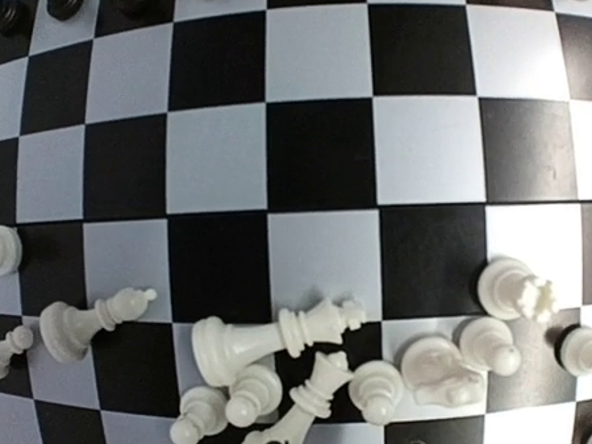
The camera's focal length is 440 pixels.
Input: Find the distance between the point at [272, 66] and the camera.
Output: About 12.9 cm.
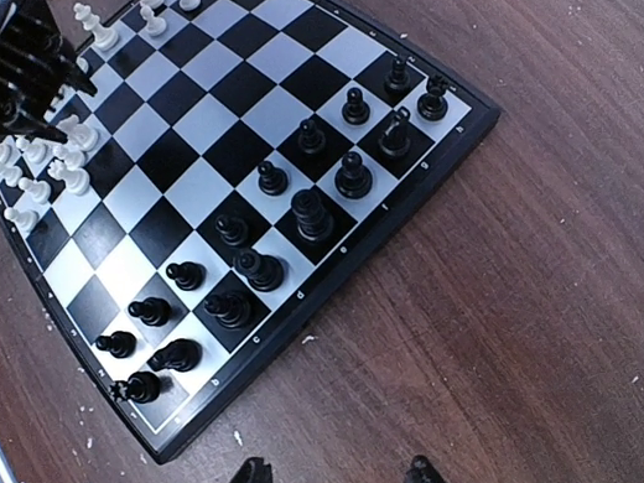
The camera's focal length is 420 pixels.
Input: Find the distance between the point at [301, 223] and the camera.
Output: About 20.5 cm.
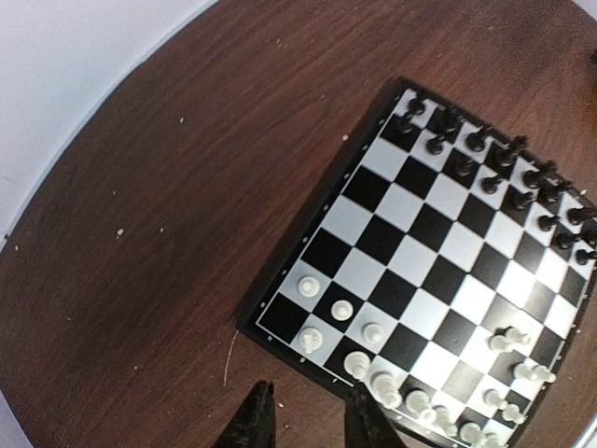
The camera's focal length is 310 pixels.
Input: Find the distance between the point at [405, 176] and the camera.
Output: About 25.8 cm.
